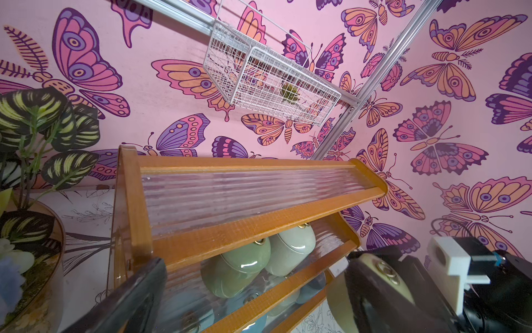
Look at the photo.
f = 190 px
Question: Is the white canister located at (292, 243) beyond where the jaws end up after a 200 millimetres advance along their pointing direction? Answer in JSON.
Answer: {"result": false}

Question: How far forward, along the gripper's axis, is the sage green tea canister located at (230, 271) from the tips of the jaws? I need it in mm. Answer in JSON.
Answer: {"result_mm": 76}

Question: Would the tool's pointing direction hit within 50 millimetres of the sage green tea canister located at (230, 271)? Answer in JSON.
Answer: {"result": false}

Question: I'm aiming for the white canister located at (292, 243): left or right from here? Answer in JSON.
Answer: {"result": "right"}

